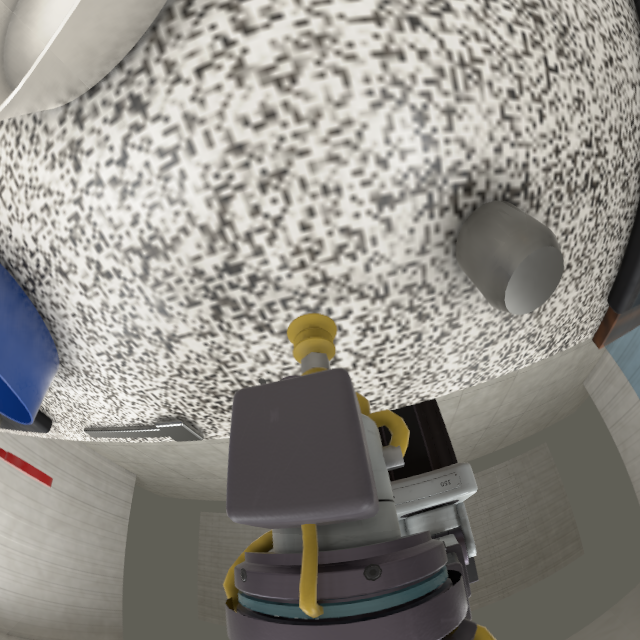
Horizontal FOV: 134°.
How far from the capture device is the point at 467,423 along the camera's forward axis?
2.58m

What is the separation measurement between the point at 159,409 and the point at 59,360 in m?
0.12

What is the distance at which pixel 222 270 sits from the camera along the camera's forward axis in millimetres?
148

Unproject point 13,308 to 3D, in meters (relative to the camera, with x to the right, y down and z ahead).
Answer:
(-0.240, -0.009, 0.116)

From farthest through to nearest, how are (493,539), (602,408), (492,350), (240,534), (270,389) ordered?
(240,534) → (493,539) → (602,408) → (492,350) → (270,389)

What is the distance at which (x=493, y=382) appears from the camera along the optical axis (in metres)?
2.04

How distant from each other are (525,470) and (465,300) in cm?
729.6

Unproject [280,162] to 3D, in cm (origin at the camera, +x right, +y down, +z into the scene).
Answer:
(-1.8, -7.3, 11.2)

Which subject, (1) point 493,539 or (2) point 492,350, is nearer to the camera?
(2) point 492,350

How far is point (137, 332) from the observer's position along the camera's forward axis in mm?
173

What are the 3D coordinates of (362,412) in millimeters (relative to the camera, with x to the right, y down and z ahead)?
(15, 34, 95)

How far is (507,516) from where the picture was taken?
3.89 metres

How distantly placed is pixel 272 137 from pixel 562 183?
18.4cm

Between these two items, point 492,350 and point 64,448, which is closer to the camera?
point 492,350

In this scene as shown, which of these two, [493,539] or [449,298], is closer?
[449,298]

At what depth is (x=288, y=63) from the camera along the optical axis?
0.263ft

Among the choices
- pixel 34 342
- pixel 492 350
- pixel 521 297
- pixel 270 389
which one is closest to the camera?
pixel 270 389

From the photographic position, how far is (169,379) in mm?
212

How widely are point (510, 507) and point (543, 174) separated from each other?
7.07m

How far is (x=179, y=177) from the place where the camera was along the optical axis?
110mm

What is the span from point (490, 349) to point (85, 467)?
184.22 inches

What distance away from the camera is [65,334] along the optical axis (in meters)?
0.17

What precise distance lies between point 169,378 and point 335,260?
0.572ft
